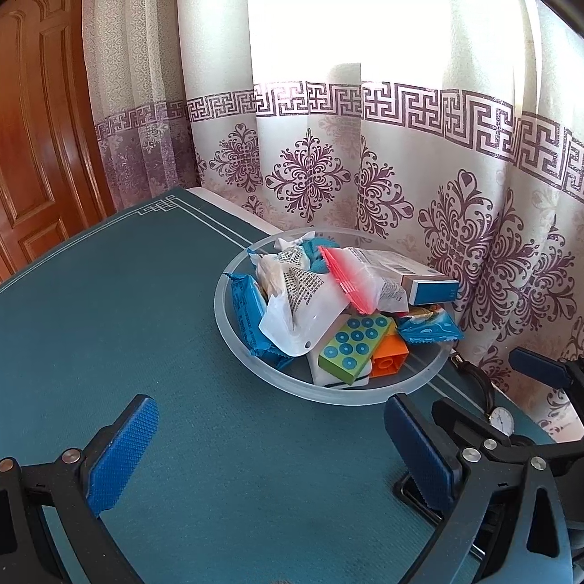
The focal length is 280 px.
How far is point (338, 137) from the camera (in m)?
0.328
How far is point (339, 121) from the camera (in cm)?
30.9
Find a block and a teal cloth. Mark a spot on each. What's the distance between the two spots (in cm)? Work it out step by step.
Block: at (347, 353), depth ≈ 18.3 cm
Teal cloth: at (252, 483), depth ≈ 16.6 cm
Gap across the image ≈ 11.1 cm
Depth gap = 18.3 − 16.6 = 1.7 cm
Distance = √(gap across the image² + depth gap²) = √(11.1² + 1.7²) = 11.2 cm
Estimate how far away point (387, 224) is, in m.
0.296
